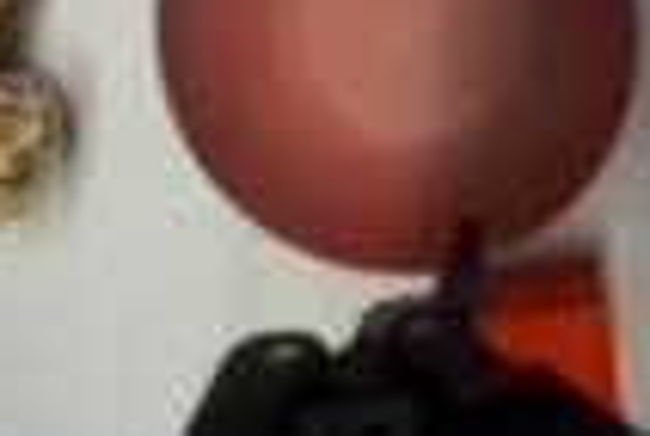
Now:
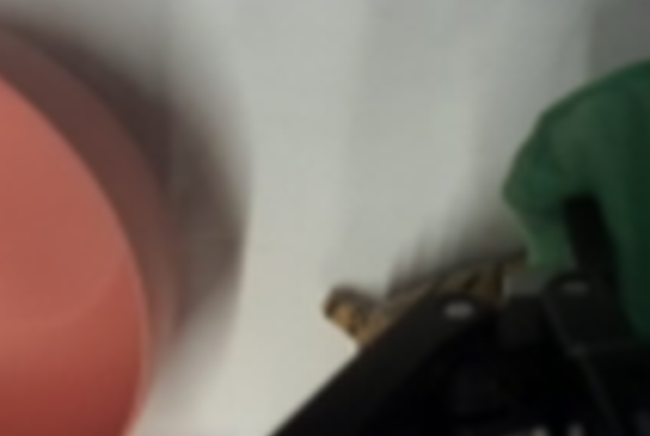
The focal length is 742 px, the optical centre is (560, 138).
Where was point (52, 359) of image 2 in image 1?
[474, 145]
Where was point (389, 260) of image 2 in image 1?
out of view
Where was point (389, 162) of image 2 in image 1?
out of view
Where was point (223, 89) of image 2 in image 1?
out of view
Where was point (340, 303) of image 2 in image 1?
out of view
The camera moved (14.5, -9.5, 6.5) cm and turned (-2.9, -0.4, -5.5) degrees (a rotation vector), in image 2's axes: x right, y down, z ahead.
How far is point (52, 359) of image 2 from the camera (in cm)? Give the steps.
Same point in image 1: (474, 145)
Lens distortion: small
Corrected for the turn = (474, 145) rotated by (2.9, 0.4, 5.5) degrees = (481, 99)
Disparity in x = 481 - 52 = 429 px
Pixels from centre = 481 - 560 = -79 px
Depth = (focal length · move right - pixels from centre · move ahead) / disparity = (742 · 14.5 - (-79) · 6.5) / 429 = (10759 - (-513.5)) / 429 = 11272.5 / 429 = 26.3 cm
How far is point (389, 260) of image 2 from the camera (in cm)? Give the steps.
Same point in image 1: out of view, so can't triangulate
Depth ≈ 25.9 cm
